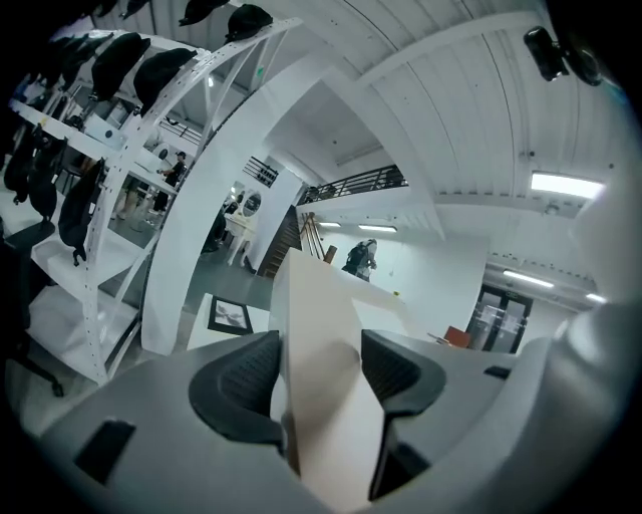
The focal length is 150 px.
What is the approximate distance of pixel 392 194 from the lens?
2.862 meters

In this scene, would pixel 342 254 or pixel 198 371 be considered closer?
pixel 198 371

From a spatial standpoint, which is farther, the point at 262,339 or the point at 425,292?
the point at 425,292

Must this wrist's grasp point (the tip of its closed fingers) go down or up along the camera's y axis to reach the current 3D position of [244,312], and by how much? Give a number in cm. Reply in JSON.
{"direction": "down", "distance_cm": 12.2}

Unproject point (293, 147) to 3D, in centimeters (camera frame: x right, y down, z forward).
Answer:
(-109.8, -453.5, 535.5)

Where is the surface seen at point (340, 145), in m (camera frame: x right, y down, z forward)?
(0.817, -4.534, 5.249)

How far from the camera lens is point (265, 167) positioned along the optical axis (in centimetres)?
538.2

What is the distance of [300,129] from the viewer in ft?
16.480

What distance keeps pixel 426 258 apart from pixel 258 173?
633.6cm

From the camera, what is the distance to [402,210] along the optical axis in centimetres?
304.4

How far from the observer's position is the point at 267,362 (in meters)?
0.076

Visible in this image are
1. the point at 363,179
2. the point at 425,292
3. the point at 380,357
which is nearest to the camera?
the point at 380,357

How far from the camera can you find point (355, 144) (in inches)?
191.82

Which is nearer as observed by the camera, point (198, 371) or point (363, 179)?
point (198, 371)

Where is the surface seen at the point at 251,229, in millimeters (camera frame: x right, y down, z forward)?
(-1338, -548, 2765)

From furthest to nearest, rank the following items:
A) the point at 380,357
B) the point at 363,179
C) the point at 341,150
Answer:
the point at 341,150 → the point at 363,179 → the point at 380,357

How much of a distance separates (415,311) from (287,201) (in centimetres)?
363.8

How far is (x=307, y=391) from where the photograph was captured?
6.8cm

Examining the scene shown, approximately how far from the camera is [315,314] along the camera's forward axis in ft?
0.352

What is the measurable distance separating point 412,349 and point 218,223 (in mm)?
2638

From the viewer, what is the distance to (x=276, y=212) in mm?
3119

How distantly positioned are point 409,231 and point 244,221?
392.1cm

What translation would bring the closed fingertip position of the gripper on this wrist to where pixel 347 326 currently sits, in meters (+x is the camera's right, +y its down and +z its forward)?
(0.014, 0.001, 0.003)

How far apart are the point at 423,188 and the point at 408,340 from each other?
2.622 m

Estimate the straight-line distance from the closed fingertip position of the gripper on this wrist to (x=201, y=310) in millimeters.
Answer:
412

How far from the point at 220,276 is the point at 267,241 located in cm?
117.4

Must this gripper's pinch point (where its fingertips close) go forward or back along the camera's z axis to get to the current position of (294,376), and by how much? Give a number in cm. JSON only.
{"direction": "back", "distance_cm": 3.9}
